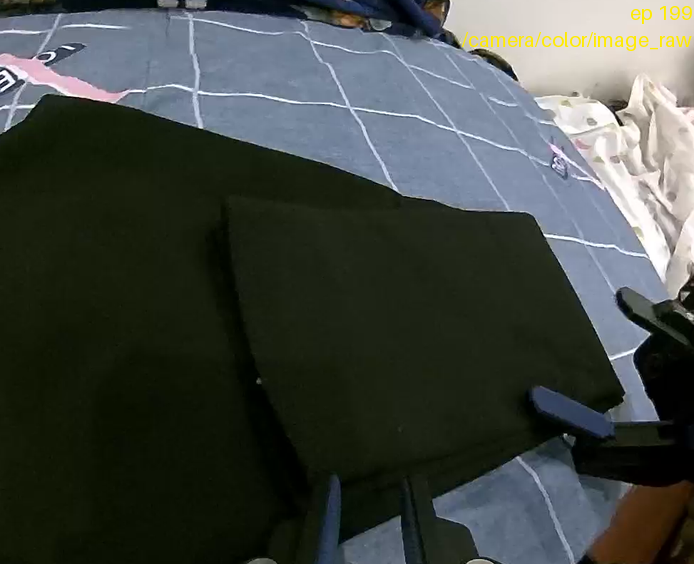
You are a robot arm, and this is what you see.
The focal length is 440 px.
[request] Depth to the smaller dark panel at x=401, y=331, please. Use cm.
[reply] 20.6 centimeters
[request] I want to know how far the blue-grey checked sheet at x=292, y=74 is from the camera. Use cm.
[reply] 33.1 centimeters
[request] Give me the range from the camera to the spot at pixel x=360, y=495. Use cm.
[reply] 15.3 centimeters
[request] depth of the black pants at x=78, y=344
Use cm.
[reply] 13.0 centimeters
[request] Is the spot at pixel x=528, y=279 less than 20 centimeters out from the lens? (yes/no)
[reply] No
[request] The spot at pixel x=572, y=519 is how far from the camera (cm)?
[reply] 19.6 centimeters
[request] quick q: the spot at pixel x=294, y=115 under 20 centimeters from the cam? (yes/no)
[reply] No
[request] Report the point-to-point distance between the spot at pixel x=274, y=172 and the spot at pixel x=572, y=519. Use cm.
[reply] 25.2 centimeters
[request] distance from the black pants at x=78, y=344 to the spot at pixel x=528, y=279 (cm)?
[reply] 26.4 centimeters
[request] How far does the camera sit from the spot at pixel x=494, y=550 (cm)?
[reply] 16.5 centimeters
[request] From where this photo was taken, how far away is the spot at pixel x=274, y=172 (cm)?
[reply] 22.5 centimeters
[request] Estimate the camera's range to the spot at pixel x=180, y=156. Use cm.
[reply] 20.0 centimeters
